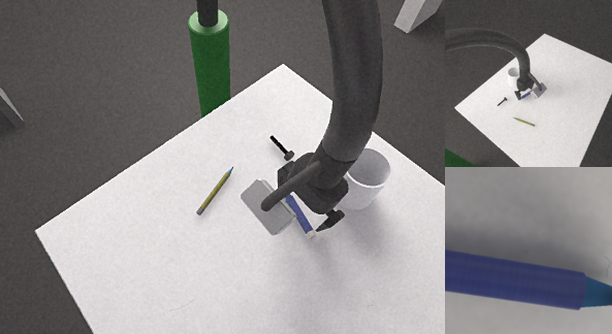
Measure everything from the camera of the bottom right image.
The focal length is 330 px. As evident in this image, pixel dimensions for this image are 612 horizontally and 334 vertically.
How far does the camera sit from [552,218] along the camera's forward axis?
109 mm

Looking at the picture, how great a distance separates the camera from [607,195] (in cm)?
10.6

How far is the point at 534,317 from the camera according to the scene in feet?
0.42

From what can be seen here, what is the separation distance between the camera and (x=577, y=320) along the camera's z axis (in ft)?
0.42

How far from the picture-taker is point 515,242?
113mm

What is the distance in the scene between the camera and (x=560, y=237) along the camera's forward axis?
112 millimetres
